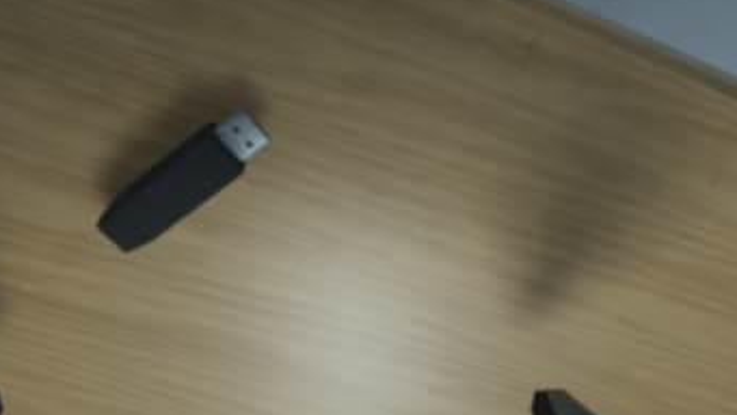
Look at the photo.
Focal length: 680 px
[INFO] direct distance point (106,169)–the plug at pixel (182,180): 1.8 centimeters.
[INFO] depth to point (638,9): 99.8 centimeters.
[INFO] deeper of point (46,234) and point (563,333): Point (563,333).
[INFO] depth at point (245,327): 15.1 centimeters.
